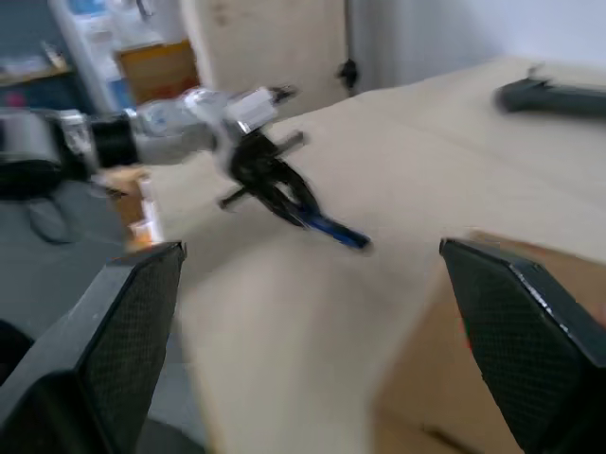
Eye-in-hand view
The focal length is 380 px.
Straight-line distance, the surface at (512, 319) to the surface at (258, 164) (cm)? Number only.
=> 31
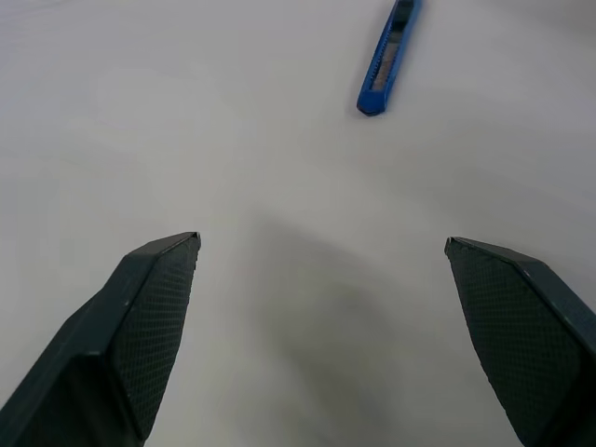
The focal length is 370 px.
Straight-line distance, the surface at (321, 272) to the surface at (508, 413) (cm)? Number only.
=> 7
